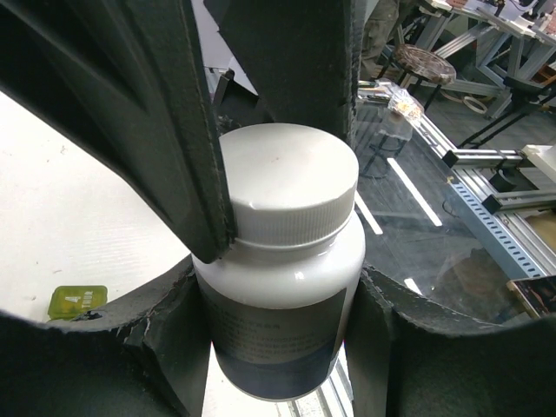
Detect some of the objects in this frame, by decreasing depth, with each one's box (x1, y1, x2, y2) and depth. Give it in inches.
1. round stool: [377, 44, 457, 110], 61.2 in
2. clear plastic bag: [387, 83, 424, 127], 30.2 in
3. green plastic box: [48, 286, 108, 320], 10.9 in

